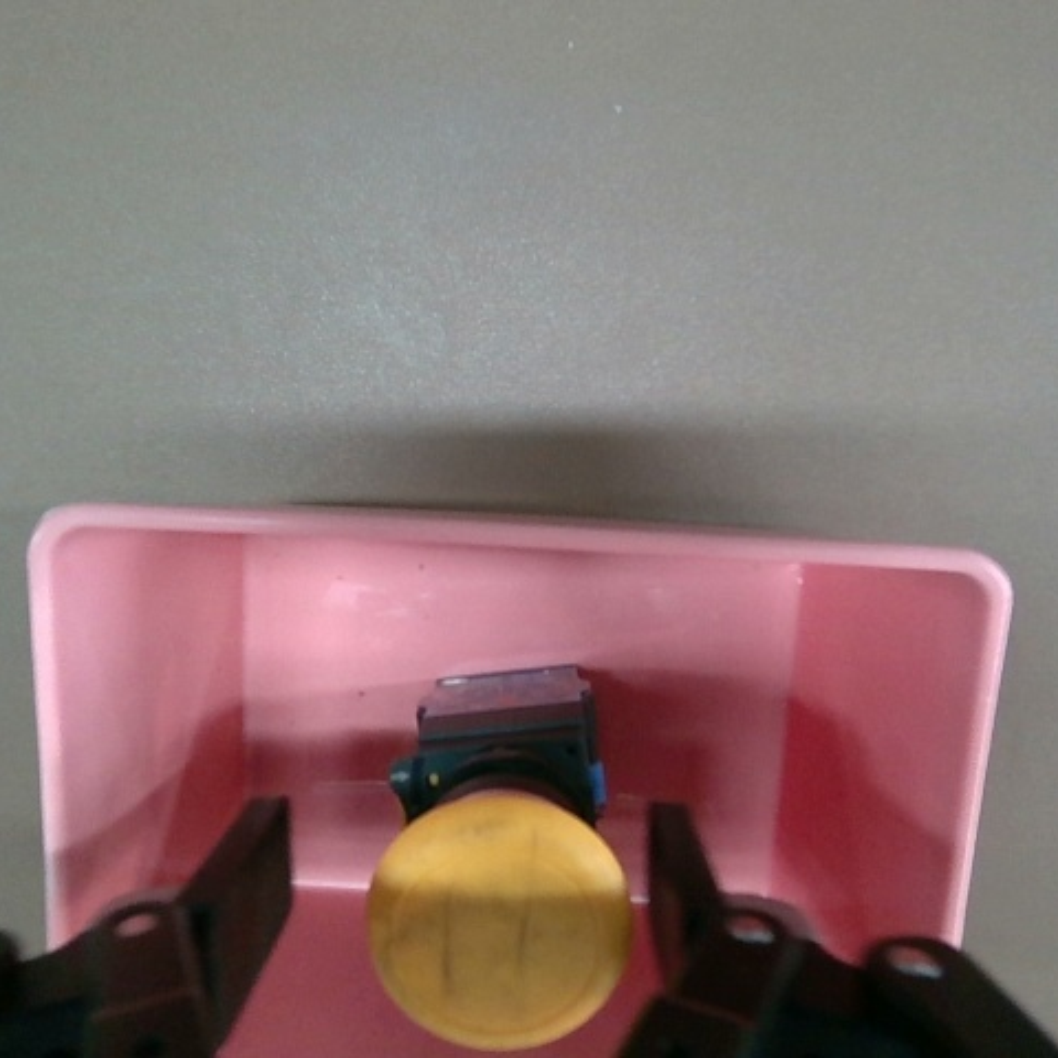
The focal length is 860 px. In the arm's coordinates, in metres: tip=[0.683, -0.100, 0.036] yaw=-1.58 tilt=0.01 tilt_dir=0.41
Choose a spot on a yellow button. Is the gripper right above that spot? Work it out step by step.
Yellow button: at (497, 898)
Spot straight below the gripper: (473, 842)
Error right in the picture ~ 0.006 m
Error up in the picture ~ 0.012 m, ignoring height (the point only appears below the landing spot because of the viewpoint)
Picture right, in the arm's axes = (cos(yaw), sin(yaw)) = (cos(-1.58), sin(-1.58)) = (-0.009, -1.000)
Picture up, in the arm's axes = (-sin(yaw), cos(yaw)) = (1.000, -0.009)
Move = error right * picture right + error up * picture up = 0.006 * (-0.009, -1.000) + 0.012 * (1.000, -0.009) = (0.012, -0.006) m
Goal = tip + move = (0.683, -0.100) + (0.012, -0.006) = (0.695, -0.106) m
Length of the move = sqrt(0.012**2 + (-0.006)**2) = 0.013 m
Lined up (within 0.02 m)? 0.013 < 0.02, so yes
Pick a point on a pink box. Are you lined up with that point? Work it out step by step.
Pink box: at (796, 688)
Spot straight below the gripper: (473, 842)
Error right in the picture ~ 0.074 m
Error up in the picture ~ 0.019 m
Picture right, in the arm's axes = (cos(yaw), sin(yaw)) = (cos(-1.58), sin(-1.58)) = (-0.009, -1.000)
Picture up, in the arm's axes = (-sin(yaw), cos(yaw)) = (1.000, -0.009)
Move = error right * picture right + error up * picture up = 0.074 * (-0.009, -1.000) + 0.019 * (1.000, -0.009) = (0.018, -0.074) m
Goal = tip + move = (0.683, -0.100) + (0.018, -0.074) = (0.701, -0.174) m
Length of the move = sqrt(0.018**2 + (-0.074)**2) = 0.076 m
Lined up (within 0.02 m)? 0.076 >= 0.02, so no
